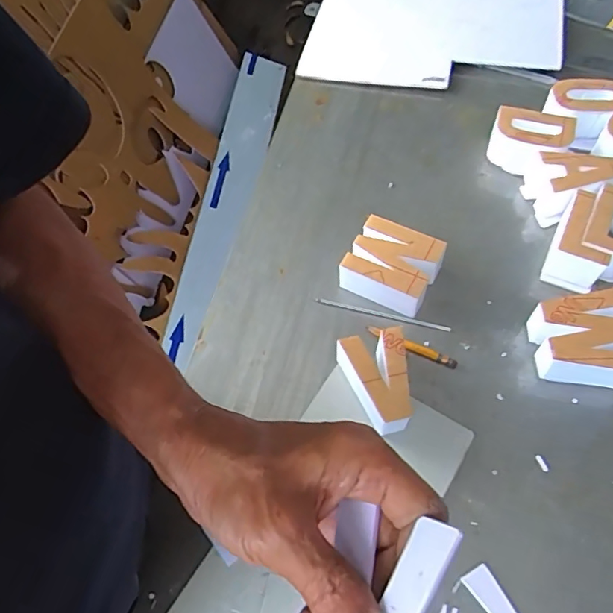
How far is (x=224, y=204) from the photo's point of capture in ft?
5.98

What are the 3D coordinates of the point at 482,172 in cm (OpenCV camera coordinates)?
(20.5, -15.5, 59.6)

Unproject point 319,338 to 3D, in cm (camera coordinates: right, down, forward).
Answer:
(1.3, 3.1, 50.7)

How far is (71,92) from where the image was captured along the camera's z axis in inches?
11.22

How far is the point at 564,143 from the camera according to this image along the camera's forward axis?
1.800 ft

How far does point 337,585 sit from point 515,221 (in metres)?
0.47

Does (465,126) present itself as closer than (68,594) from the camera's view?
No

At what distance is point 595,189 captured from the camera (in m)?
0.52

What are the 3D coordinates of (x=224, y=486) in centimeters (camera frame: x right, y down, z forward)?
(-3.4, 7.5, 21.4)

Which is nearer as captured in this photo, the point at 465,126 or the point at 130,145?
the point at 465,126

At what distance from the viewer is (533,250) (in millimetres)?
547

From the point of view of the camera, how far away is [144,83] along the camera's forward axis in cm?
138.4

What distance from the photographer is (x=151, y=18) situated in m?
1.41

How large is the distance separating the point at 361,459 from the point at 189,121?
147.6 centimetres

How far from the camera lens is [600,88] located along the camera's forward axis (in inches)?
23.66

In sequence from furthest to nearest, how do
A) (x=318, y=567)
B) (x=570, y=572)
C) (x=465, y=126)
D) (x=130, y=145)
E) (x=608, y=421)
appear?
(x=130, y=145) → (x=465, y=126) → (x=608, y=421) → (x=570, y=572) → (x=318, y=567)

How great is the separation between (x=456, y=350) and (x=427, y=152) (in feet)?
0.82

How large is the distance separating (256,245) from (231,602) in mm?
337

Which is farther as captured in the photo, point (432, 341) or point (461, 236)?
point (461, 236)

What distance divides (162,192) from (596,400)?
125.4cm

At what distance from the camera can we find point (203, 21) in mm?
1601

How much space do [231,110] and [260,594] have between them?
161.5 centimetres

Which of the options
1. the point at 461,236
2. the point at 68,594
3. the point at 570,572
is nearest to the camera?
the point at 68,594
